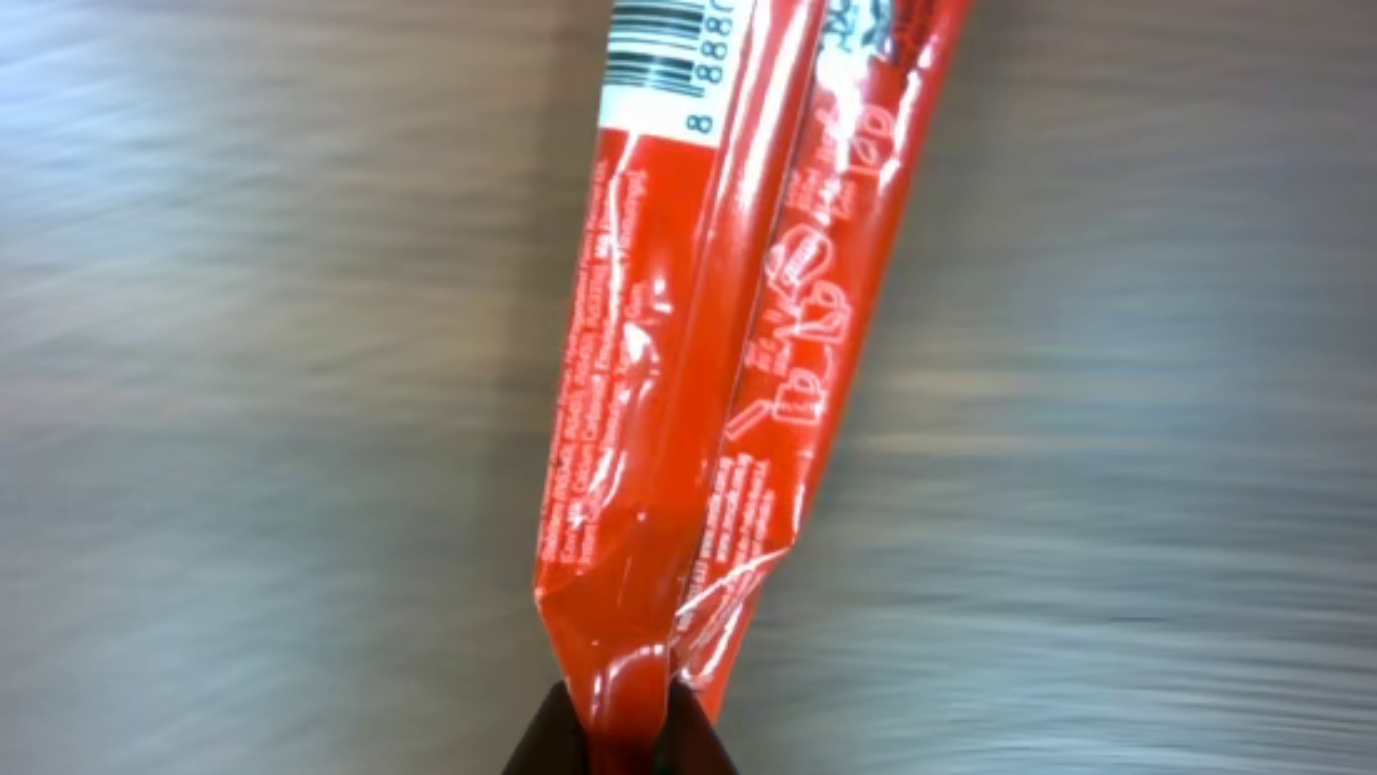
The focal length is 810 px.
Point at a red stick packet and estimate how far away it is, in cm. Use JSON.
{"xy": [893, 21], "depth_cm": 7.3}
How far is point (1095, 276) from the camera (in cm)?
8.6
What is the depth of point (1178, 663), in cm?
10.0
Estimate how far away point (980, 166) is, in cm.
8.3
